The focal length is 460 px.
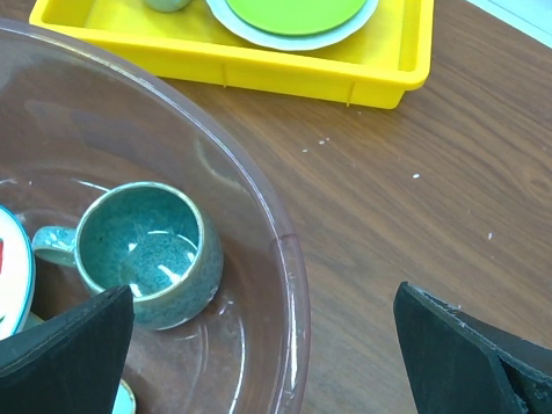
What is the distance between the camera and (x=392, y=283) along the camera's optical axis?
1.294 feet

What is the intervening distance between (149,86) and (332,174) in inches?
8.11

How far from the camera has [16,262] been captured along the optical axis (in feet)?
1.134

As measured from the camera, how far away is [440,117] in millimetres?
464

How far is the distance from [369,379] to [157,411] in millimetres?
172

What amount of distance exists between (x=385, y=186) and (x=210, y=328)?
0.207 m

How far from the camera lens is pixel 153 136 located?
0.323 meters

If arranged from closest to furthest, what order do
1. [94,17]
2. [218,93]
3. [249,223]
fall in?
[249,223] → [218,93] → [94,17]

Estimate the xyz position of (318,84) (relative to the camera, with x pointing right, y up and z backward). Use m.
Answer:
(0.040, 0.115, -0.439)

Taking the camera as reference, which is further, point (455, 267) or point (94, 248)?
point (455, 267)

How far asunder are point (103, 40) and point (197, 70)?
0.289 ft

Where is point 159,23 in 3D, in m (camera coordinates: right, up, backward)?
(-0.127, 0.199, -0.507)

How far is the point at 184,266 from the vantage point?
1.265 ft

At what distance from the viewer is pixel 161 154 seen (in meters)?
0.337

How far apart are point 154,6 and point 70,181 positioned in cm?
21.7

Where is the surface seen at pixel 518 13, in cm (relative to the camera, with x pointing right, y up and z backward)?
(27.1, 21.5, -52.6)

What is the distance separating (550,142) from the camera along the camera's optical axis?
455 millimetres

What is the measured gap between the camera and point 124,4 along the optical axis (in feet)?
1.700

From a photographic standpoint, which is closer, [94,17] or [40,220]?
[40,220]

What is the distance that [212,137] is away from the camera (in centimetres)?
26.7

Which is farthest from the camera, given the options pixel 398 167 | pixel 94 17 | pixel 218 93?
pixel 94 17

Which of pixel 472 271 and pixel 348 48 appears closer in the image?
pixel 472 271

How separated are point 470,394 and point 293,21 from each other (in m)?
0.430
